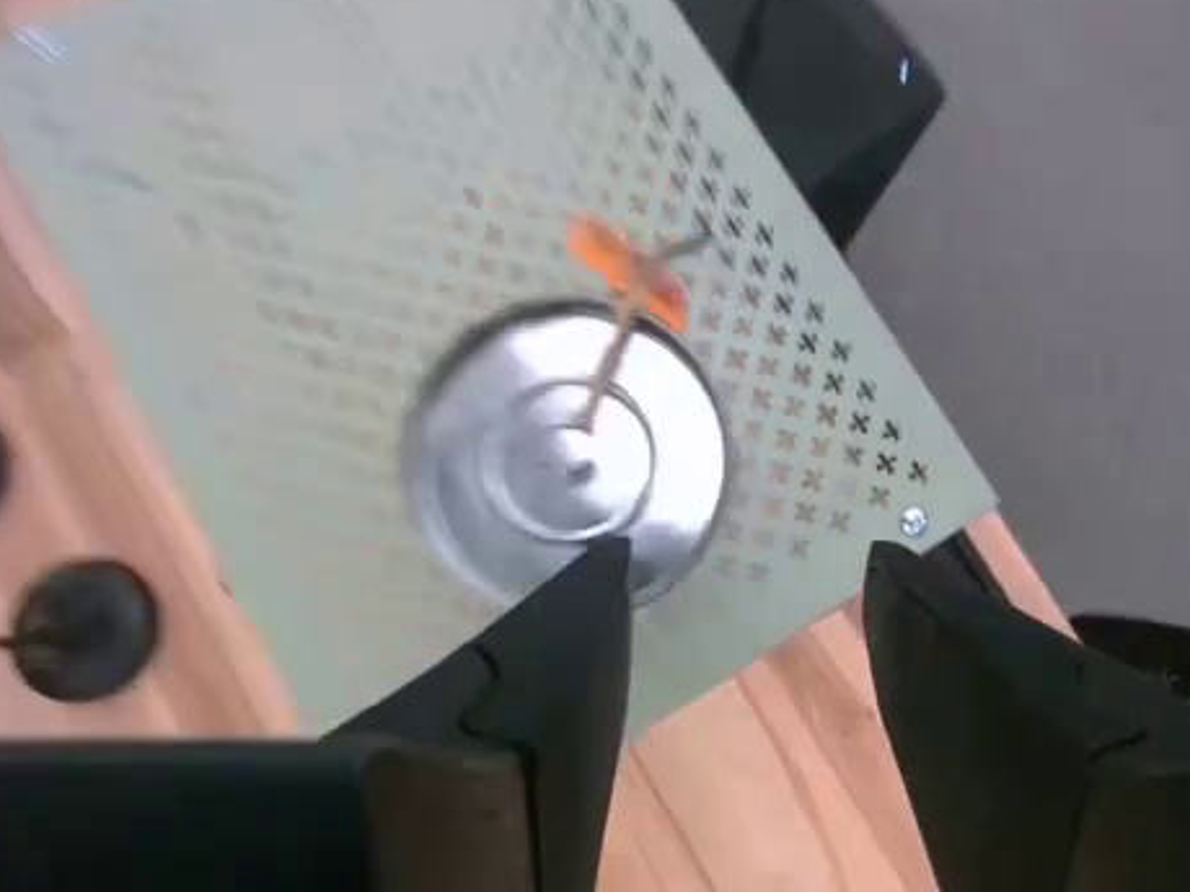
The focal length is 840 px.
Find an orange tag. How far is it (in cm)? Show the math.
Position in the image: (598, 246)
Endpoints: (569, 228), (687, 312)
Apparent span = sqrt((687 - 569)^2 + (312 - 228)^2) = 145 px
Real span: about 5.0 cm
Distance = focal length * real span / apparent span = 840 * 5.0 / 145 = 29.0 cm
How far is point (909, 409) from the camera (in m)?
0.28
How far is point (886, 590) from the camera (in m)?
0.09
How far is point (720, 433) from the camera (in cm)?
28.0
